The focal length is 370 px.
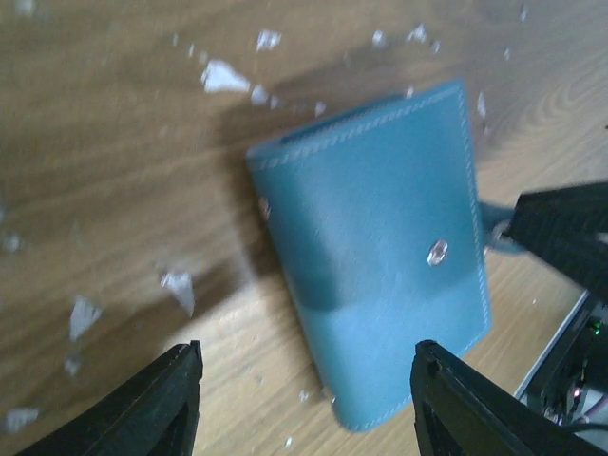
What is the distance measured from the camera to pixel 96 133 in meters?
0.084

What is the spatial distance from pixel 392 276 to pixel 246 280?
0.046 metres

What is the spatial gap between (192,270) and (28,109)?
0.052 meters

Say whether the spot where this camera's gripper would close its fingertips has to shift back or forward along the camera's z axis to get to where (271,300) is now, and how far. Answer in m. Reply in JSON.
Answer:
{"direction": "forward", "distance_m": 0.027}

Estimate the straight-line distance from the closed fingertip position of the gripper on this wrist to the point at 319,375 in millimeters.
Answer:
40

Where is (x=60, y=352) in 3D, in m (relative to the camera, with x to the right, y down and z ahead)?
(-0.057, 0.028, 0.086)

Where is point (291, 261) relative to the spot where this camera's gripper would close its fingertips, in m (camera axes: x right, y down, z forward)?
(-0.004, -0.026, 0.013)

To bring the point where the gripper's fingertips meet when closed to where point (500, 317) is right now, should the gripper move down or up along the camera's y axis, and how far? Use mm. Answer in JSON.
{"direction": "down", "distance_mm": 22}

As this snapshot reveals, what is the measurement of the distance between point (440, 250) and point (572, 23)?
223mm

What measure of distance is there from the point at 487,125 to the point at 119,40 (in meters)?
0.177

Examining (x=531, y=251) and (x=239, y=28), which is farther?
(x=531, y=251)

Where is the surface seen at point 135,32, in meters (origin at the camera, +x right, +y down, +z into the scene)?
(-0.039, -0.046, 0.086)

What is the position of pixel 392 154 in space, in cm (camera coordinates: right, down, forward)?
(2.6, -2.3, 10.8)

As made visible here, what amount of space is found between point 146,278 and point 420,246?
0.274 feet

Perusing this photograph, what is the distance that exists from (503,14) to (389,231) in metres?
0.151

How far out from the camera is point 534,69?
21.7 centimetres

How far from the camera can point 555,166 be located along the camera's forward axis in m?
0.261

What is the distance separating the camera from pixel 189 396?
3.58 inches

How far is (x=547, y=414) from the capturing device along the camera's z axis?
1.012ft

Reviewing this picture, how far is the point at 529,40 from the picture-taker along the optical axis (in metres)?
0.208

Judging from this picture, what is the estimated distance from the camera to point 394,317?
12.4 centimetres

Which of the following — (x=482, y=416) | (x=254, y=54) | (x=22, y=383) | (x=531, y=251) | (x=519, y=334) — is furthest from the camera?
(x=519, y=334)

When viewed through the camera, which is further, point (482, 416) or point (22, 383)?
point (22, 383)

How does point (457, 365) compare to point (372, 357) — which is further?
point (372, 357)

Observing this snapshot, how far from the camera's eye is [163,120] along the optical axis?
3.66 inches

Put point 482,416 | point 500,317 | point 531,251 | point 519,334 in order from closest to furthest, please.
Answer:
point 482,416 → point 531,251 → point 500,317 → point 519,334

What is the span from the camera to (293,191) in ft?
0.322
